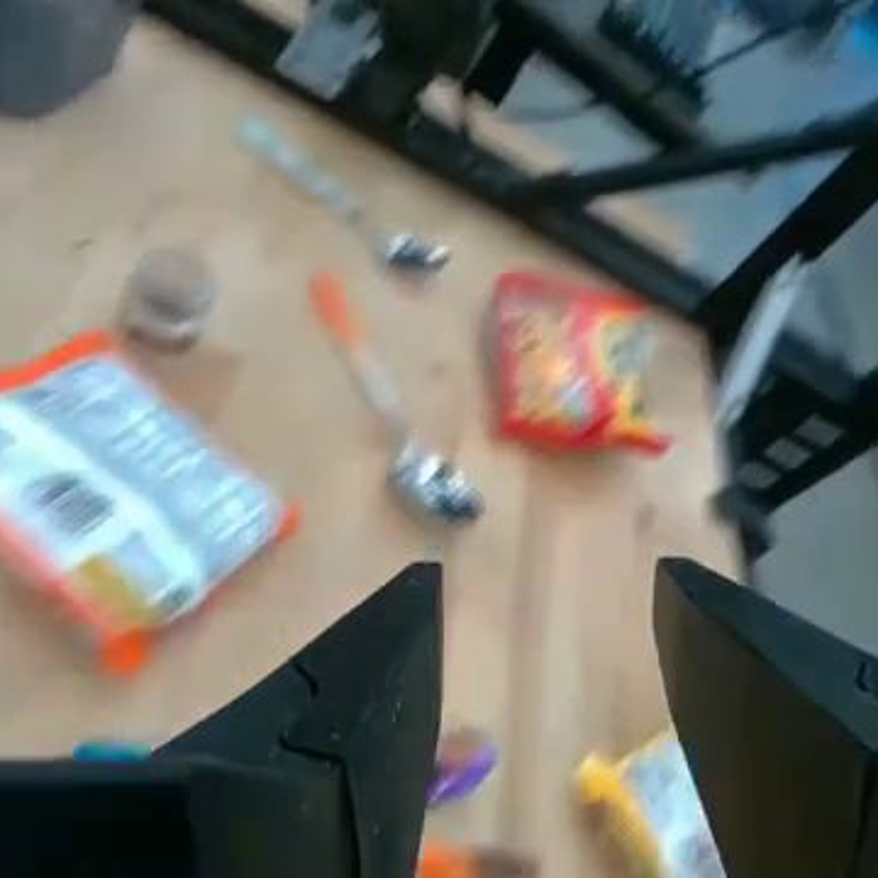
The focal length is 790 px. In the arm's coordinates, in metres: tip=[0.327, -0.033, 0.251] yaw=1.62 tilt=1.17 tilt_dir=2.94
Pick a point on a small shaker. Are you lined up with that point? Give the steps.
Small shaker: at (167, 301)
Spot straight below the gripper: below the image
Gap right in the image ≈ -0.068 m
Gap up in the image ≈ 0.247 m
Image right, in the arm's axes = (cos(yaw), sin(yaw)) = (cos(1.62), sin(1.62)) = (-0.049, 0.999)
Image up, in the arm's axes = (-sin(yaw), cos(yaw)) = (-0.999, -0.049)
Move = gap right * image right + gap up * image up = -0.068 * (-0.049, 0.999) + 0.247 * (-0.999, -0.049) = (-0.243, -0.080) m
Goal = tip + move = (0.327, -0.033) + (-0.243, -0.080) = (0.084, -0.113) m
Distance to move = sqrt((-0.243)^2 + (-0.080)^2) = 0.256 m
Lined up (within 0.02 m)? 0.256 >= 0.02, so no
